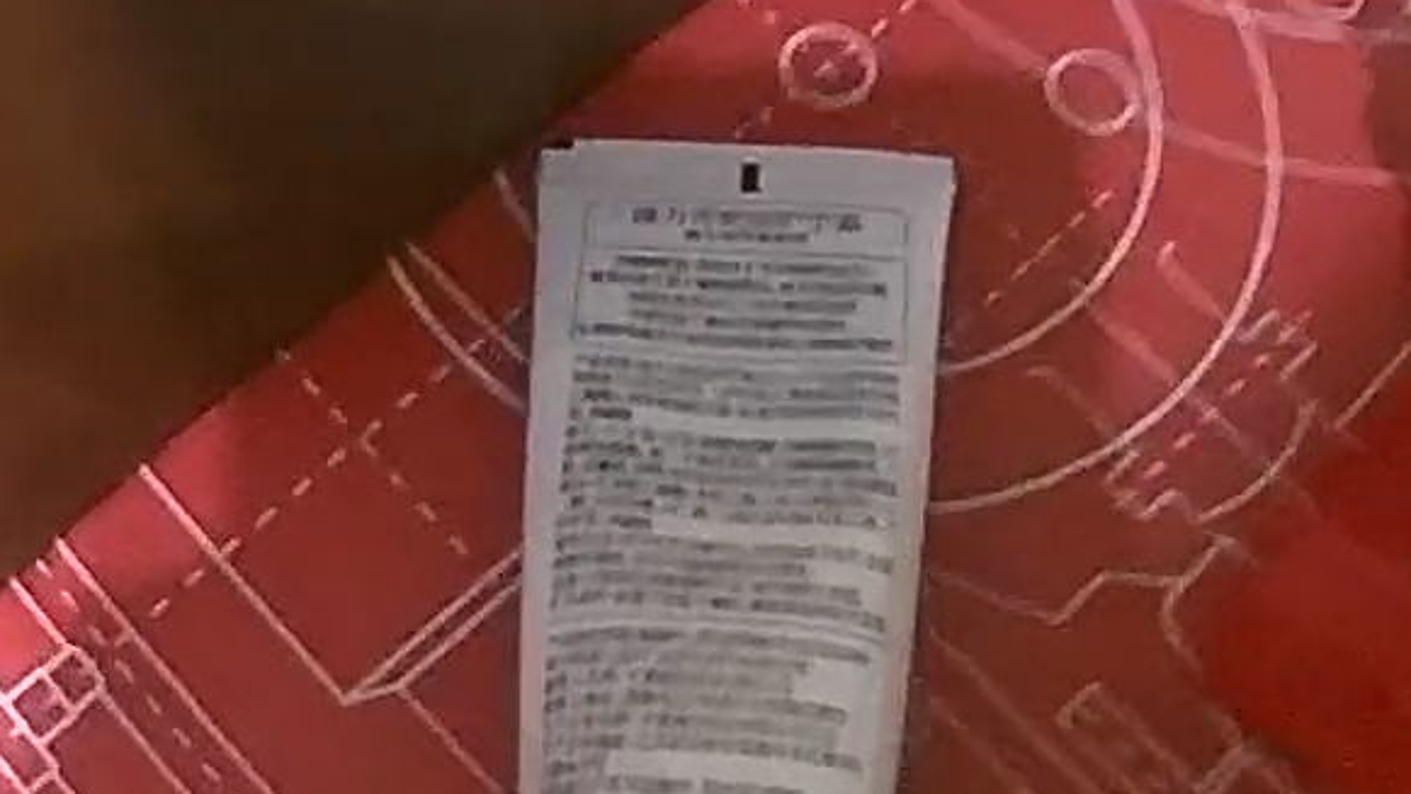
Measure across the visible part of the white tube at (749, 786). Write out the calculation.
Actual size: about 3.2 cm
Endpoints: (519, 776), (895, 793)
Size in pixels = sqrt((895 - 519)^2 + (793 - 776)^2) = 376 px
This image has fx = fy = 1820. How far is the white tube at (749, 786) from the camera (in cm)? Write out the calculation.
Distance = focal length * actual size / size in pixels = 1820 * 3.2 / 376 = 15.5 cm
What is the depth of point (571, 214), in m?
0.183
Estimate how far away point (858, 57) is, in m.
0.216
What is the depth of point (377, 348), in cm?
19.8
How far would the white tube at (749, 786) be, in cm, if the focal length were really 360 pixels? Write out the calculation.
Distance = focal length * actual size / size in pixels = 360 * 3.2 / 376 = 3.1 cm
